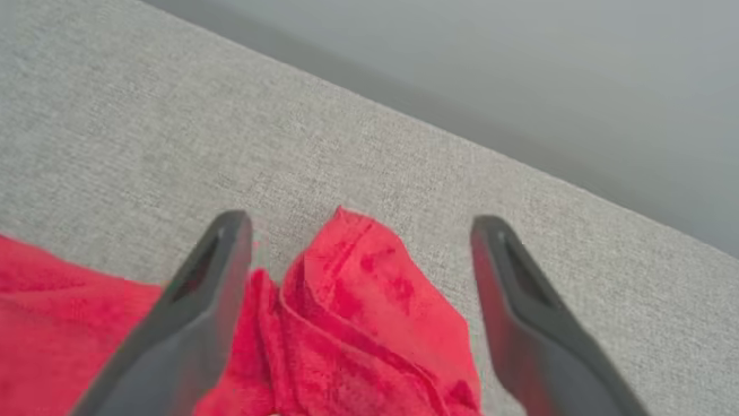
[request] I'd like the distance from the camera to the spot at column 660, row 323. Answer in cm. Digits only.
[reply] 29.8
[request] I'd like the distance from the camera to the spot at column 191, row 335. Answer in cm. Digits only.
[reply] 7.9
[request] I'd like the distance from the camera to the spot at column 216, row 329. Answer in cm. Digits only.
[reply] 8.6
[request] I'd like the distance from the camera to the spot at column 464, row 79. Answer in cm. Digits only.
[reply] 43.0
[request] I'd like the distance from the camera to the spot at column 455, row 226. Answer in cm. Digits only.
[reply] 28.7
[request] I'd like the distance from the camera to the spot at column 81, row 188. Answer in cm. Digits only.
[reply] 22.7
